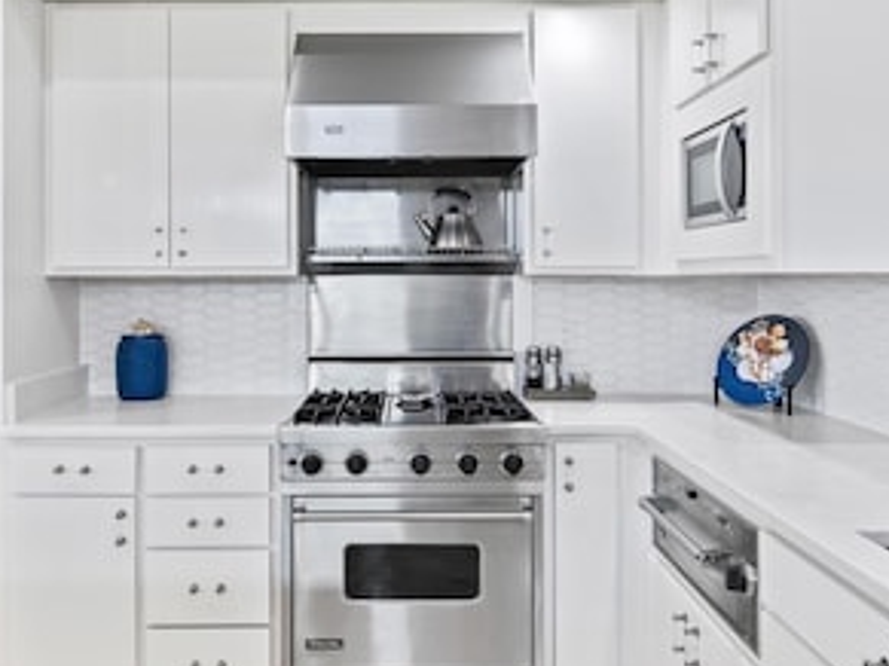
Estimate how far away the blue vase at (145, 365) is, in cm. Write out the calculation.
Edge pixels: (142, 330), (142, 402)
Actual size ≈ 24.9 cm
Size in pixels = 402 - 330 = 72 px
Focal length ≈ 1050 px
Depth = focal length · actual size / size in pixels = 1050 · 24.9 / 72 = 363.1 cm
